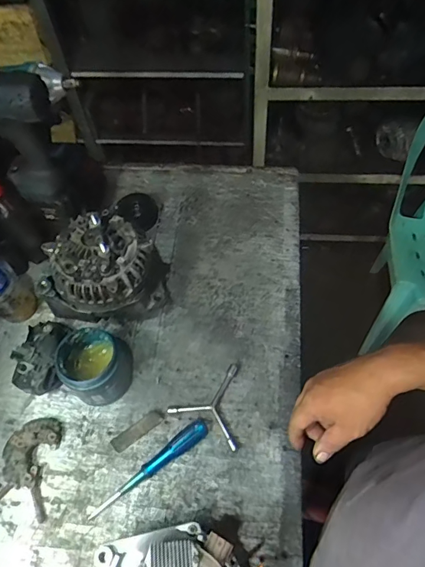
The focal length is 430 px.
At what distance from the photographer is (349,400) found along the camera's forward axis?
0.497 m

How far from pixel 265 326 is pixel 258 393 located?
11.6cm

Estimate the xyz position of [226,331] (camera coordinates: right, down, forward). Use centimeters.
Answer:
(2.5, 8.2, 73.7)

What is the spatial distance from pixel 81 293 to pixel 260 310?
0.305 metres

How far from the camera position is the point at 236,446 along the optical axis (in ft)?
2.063

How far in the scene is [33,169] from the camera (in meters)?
0.702

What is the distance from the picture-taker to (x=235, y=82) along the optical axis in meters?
1.558

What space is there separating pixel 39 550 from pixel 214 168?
770 mm

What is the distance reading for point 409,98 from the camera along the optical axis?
4.267ft

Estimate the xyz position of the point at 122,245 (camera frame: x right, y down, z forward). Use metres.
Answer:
(-0.141, -0.059, 0.674)

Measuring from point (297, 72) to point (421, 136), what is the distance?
0.398 meters

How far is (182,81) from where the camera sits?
65.07 inches

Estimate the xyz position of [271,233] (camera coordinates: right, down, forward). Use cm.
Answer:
(11.8, -9.9, 85.9)

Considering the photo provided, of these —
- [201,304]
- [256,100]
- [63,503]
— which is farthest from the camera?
[256,100]

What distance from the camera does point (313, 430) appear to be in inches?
22.42

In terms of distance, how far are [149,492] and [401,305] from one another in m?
1.002

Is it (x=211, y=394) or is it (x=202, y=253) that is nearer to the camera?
(x=211, y=394)

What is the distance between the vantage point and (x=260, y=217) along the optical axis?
34.44 inches

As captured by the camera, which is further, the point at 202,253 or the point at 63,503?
the point at 202,253

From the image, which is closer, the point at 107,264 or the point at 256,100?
the point at 107,264

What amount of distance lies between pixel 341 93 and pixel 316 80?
0.290ft

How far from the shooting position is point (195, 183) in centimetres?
94.1

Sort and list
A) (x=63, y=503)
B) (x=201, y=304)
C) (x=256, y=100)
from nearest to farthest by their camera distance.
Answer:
(x=63, y=503) < (x=201, y=304) < (x=256, y=100)
